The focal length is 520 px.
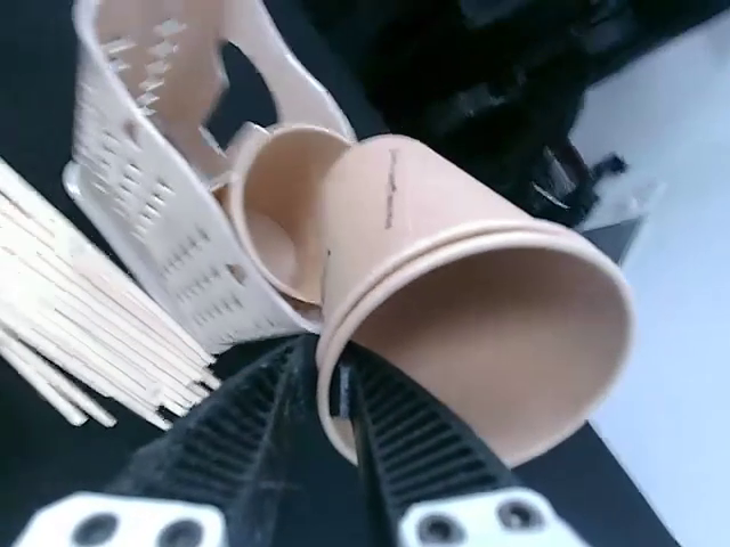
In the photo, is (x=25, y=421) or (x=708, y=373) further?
(x=708, y=373)

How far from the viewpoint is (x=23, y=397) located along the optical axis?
0.909ft

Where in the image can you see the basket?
[161, 171]

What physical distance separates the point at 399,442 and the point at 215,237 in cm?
13.8

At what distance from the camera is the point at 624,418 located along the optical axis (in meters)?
0.69

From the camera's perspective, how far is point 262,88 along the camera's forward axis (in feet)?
1.24

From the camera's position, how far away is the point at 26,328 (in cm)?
28.1

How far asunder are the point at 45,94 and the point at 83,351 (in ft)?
0.49

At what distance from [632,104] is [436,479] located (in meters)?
1.10

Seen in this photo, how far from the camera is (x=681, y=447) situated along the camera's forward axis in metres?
0.63

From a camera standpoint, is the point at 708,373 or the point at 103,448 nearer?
the point at 103,448

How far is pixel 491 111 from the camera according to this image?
2.881 feet

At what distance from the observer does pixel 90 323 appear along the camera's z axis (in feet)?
0.97

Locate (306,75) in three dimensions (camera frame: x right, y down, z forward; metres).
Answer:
(-0.022, -0.081, 0.219)

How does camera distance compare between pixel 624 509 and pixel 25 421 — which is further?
pixel 624 509

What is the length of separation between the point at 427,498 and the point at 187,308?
243mm

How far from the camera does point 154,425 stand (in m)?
0.31

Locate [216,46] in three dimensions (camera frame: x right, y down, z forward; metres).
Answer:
(-0.065, -0.100, 0.236)
